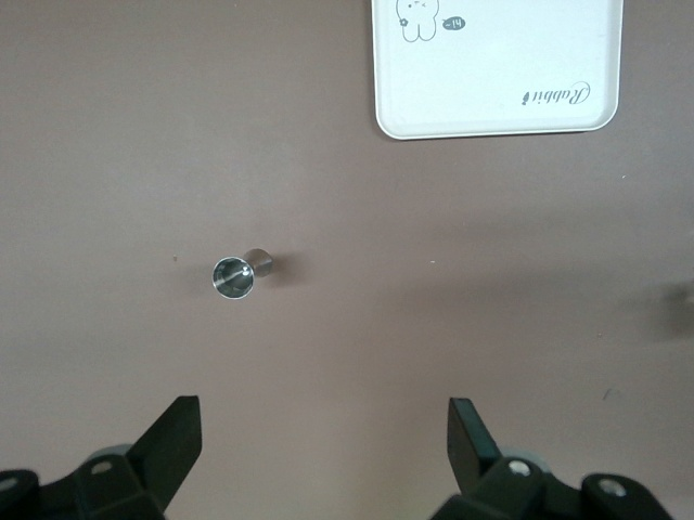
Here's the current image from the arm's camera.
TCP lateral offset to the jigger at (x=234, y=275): left 12.2 centimeters
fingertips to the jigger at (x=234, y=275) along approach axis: 31.6 centimeters
